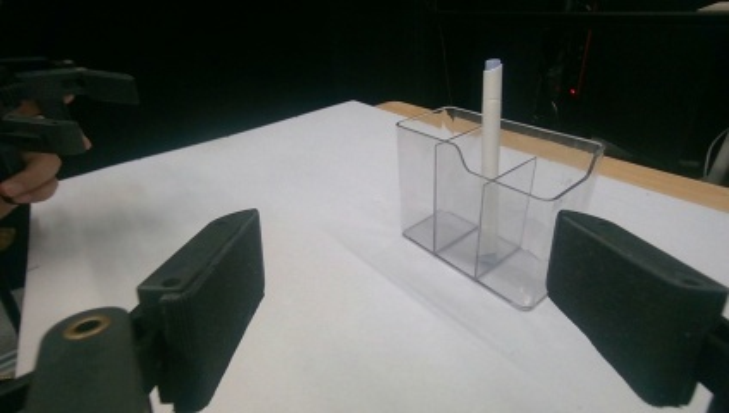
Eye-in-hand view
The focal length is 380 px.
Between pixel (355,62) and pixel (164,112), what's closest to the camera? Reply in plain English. Pixel (164,112) is the nearer one.
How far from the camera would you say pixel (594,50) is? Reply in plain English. That's 1.68 m.
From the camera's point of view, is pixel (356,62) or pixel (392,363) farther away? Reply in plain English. I think pixel (356,62).
